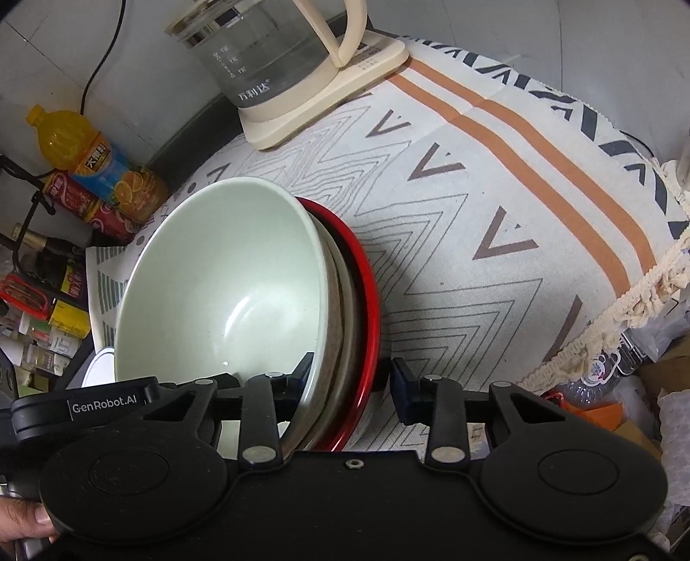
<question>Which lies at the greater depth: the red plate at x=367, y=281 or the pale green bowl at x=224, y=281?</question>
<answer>pale green bowl</answer>
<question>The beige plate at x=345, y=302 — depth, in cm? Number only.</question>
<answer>11.6</answer>
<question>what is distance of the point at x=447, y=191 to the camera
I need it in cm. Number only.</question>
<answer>21.9</answer>
